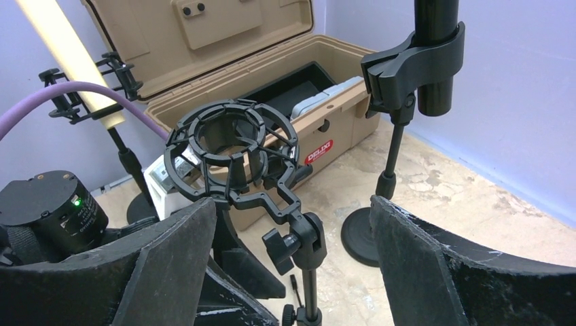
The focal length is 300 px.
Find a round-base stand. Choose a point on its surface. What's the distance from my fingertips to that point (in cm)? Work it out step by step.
Where the fingertips would meet: pixel (289, 219), depth: about 14.8 cm
Round-base stand: pixel (356, 237), depth: about 48.2 cm
Ahead = object depth - fingertip depth = 48.2 - 14.8 = 33.4 cm
Right of the fingertips: about 10.5 cm
Down from the fingertips: about 8.9 cm
Straight-line distance = sqrt(ahead^2 + right^2 + down^2) = sqrt(33.4^2 + 10.5^2 + 8.9^2) = 36.1 cm
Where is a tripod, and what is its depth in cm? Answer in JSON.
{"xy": [223, 130], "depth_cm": 22.8}
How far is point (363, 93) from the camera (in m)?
0.52
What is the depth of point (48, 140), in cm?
56.2
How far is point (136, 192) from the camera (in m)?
0.60
